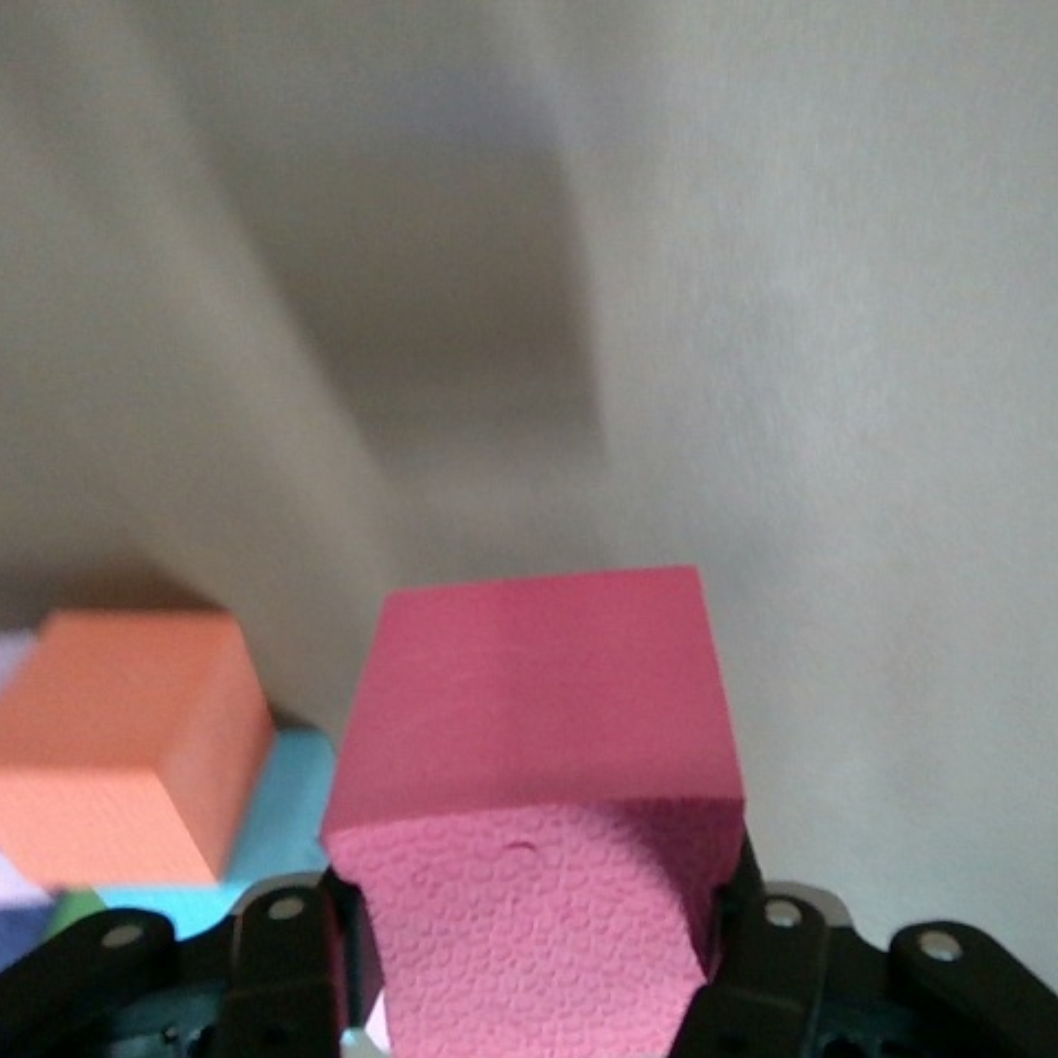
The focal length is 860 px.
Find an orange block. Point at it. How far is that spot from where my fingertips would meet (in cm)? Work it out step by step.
Where the fingertips would meet: pixel (557, 861), depth: about 16.4 cm
Orange block: pixel (111, 765), depth: about 23.4 cm
Ahead = object depth - fingertip depth = 23.4 - 16.4 = 7.0 cm
Right of the fingertips: about -12.7 cm
Down from the fingertips: about 0.1 cm
Straight-line distance = sqrt(ahead^2 + right^2 + down^2) = sqrt(7.0^2 + (-12.7)^2 + 0.1^2) = 14.5 cm
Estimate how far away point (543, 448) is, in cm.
23.9
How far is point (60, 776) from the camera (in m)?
0.233
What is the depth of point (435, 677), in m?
0.143
